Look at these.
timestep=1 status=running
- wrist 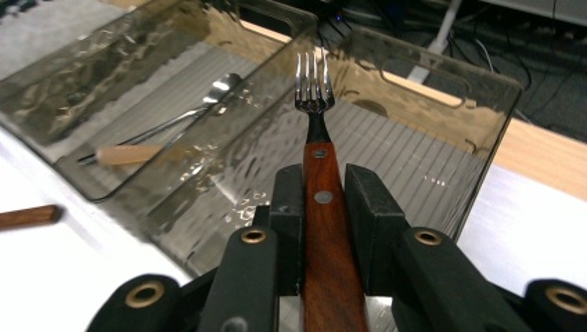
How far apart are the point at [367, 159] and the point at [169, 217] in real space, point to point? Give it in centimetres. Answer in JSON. {"result_cm": 18.6}
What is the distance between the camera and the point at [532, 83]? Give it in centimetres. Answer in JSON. {"result_cm": 132.6}
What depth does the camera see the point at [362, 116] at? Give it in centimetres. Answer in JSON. {"result_cm": 32.4}
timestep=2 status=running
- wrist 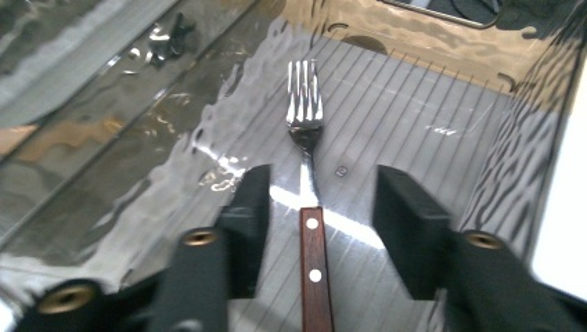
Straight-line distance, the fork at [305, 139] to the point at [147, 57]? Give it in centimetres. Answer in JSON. {"result_cm": 10.4}
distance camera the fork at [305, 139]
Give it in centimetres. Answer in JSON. {"result_cm": 20.2}
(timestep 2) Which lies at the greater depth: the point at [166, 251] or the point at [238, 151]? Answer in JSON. {"result": "point at [238, 151]"}
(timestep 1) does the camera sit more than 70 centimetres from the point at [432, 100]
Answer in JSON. {"result": false}
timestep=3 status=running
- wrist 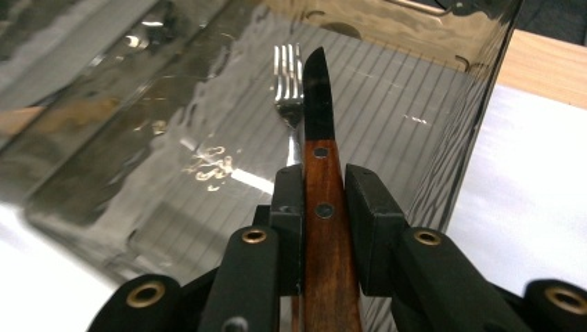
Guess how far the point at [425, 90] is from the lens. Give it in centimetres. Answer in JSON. {"result_cm": 23.6}
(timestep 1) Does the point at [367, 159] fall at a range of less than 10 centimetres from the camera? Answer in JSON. {"result": false}
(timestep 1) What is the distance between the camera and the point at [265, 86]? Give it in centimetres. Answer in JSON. {"result_cm": 27.7}
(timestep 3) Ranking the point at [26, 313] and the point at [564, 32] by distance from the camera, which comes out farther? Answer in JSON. {"result": "point at [564, 32]"}
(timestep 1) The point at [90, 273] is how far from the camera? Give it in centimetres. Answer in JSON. {"result_cm": 23.7}
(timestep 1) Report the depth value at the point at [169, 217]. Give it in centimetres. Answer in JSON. {"result_cm": 25.1}
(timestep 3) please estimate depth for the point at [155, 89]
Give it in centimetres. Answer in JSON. {"result_cm": 24.6}
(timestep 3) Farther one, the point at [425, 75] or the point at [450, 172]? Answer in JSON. {"result": "point at [425, 75]"}
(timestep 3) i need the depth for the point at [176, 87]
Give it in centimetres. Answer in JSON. {"result_cm": 24.5}
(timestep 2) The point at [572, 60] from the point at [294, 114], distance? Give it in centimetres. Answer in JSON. {"result_cm": 14.7}
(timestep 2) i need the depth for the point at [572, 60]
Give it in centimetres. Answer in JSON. {"result_cm": 13.7}
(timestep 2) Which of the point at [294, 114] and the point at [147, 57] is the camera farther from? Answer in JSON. {"result": "point at [294, 114]"}
